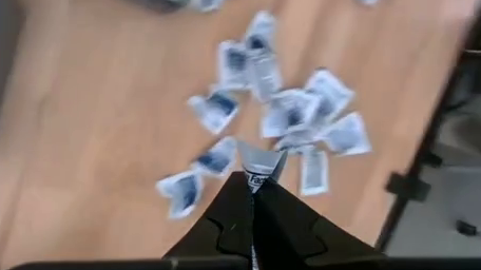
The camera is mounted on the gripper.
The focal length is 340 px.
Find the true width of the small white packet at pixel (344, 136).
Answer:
5 cm
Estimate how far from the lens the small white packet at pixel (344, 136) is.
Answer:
39 cm
